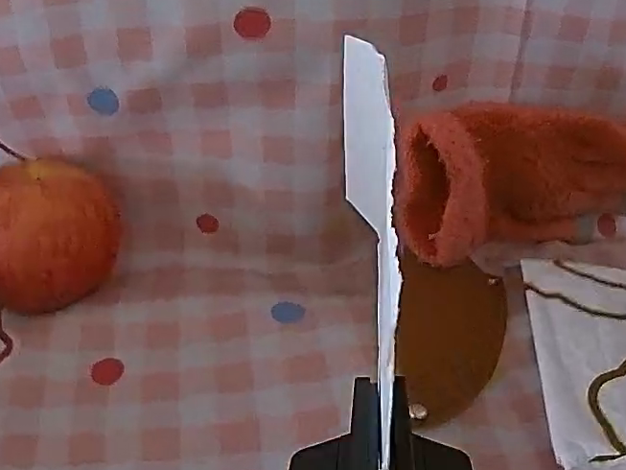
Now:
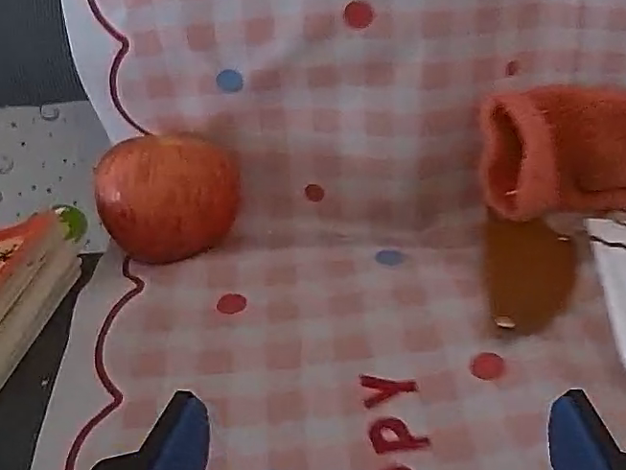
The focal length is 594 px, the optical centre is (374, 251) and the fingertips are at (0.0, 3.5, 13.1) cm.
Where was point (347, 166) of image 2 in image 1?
[243, 197]
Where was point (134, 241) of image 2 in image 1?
[2, 292]
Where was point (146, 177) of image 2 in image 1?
[7, 225]
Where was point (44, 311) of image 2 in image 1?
out of view
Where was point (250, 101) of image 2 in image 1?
[128, 124]
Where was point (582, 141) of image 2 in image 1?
[519, 167]
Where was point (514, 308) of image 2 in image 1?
[428, 389]
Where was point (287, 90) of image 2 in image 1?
[169, 112]
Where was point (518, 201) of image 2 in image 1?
[440, 246]
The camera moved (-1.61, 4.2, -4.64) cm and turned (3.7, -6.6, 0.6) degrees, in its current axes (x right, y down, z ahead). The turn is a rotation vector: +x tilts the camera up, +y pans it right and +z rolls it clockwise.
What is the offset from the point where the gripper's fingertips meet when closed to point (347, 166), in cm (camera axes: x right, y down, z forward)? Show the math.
Same point in image 1: (243, 197)
Lens distortion: small
Without the rotation = (243, 197) rotated by (-3.7, 6.6, -0.6) degrees = (313, 237)
Shift in y = 237 - 166 = 71 px
Pixels from centre = 237 - 251 = -14 px
Depth = (focal length * move down - pixels from centre * move ahead) / shift = (594 * 4.2 - (-14) * (-4.64)) / 71 = (2494.8 - 64.96) / 71 = 2429.84 / 71 = 34.2 cm
Right of the camera = (x - centre x) * depth / focal length = (347 - 374) * 34.2 / 594 = -1.6 cm
Down from the camera = (y - centre y) * depth / focal length = (166 - 251) * 34.2 / 594 = -4.9 cm
Offset = (right, down, depth) - fingertips = (-1.6, -4.9, 34.2) - (0.0, 3.5, 13.1) = (-1.6, -8.4, 21.1) cm
Between the fingers? no
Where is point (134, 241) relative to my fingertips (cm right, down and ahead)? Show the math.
Same point in image 1: (2, 292)
Lens distortion: too large to triangulate
Depth: about 29.6 cm
Right of the camera: about -12.7 cm
Down from the camera: about -0.6 cm
Offset = (right, down, depth) - fingertips = (-12.7, -0.6, 29.6) - (0.0, 3.5, 13.1) = (-12.7, -4.1, 16.5) cm
Between the fingers? no
